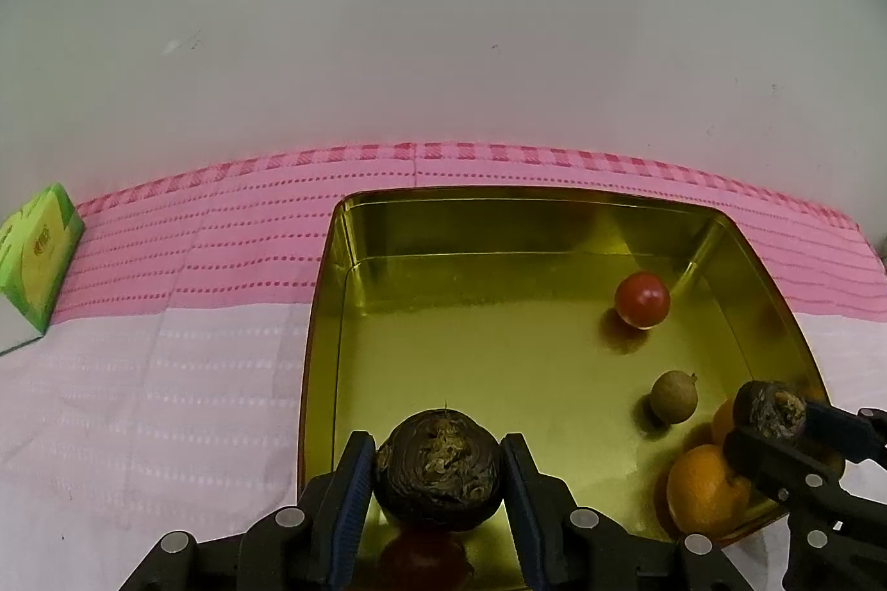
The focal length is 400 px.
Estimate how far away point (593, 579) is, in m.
0.058
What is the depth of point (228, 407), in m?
0.171
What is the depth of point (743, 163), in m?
0.275
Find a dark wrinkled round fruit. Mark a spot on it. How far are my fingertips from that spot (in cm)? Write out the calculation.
Where the fingertips would meet: at (435, 442), depth ≈ 13.1 cm
Dark wrinkled round fruit: at (438, 465), depth ≈ 10.0 cm
Ahead = object depth − fingertip depth = 10.0 − 13.1 = -3.1 cm
Right of the fingertips ≈ 0.1 cm
Down from the fingertips ≈ -0.2 cm
Distance = √(ahead² + right² + down²) = √((-3.1)² + 0.1² + (-0.2)²) = 3.1 cm
